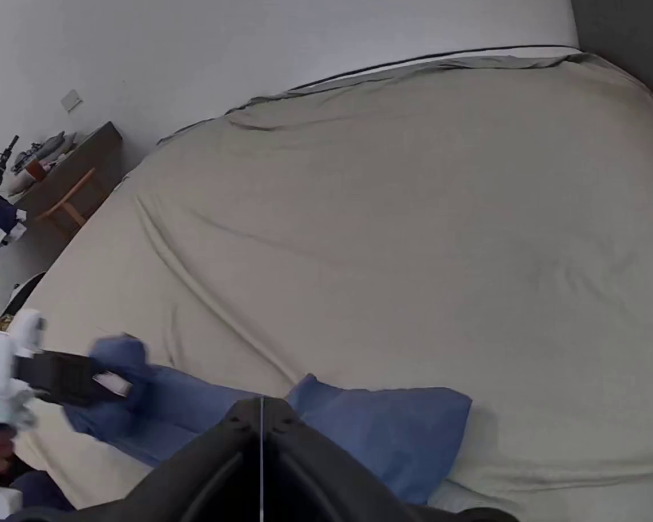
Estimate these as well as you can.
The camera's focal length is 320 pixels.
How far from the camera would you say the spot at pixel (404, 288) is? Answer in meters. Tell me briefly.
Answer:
The range from the camera to the spot at pixel (404, 288) is 0.406 m.
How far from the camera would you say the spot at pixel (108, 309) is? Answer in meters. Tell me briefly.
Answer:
The range from the camera to the spot at pixel (108, 309) is 0.564 m.
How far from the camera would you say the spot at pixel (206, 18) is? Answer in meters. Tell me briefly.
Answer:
The range from the camera to the spot at pixel (206, 18) is 1.005 m.
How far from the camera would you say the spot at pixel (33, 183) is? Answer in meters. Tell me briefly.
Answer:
The range from the camera to the spot at pixel (33, 183) is 1.116 m.
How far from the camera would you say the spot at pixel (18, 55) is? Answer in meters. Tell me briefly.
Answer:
The range from the camera to the spot at pixel (18, 55) is 1.030 m.
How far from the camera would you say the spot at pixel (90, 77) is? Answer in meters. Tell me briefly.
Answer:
The range from the camera to the spot at pixel (90, 77) is 1.199 m.
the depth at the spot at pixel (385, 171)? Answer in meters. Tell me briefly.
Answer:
The distance between the lens and the spot at pixel (385, 171) is 0.597 m.
